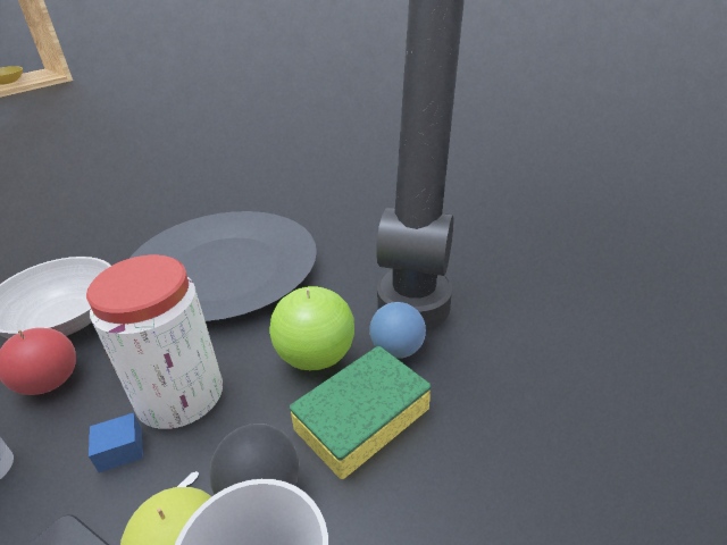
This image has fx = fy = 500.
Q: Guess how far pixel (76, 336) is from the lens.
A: 55.5 cm
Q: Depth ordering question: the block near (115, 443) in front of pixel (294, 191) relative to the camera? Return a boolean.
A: true
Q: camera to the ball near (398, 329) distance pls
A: 47.7 cm
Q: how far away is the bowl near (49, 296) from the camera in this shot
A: 60.3 cm
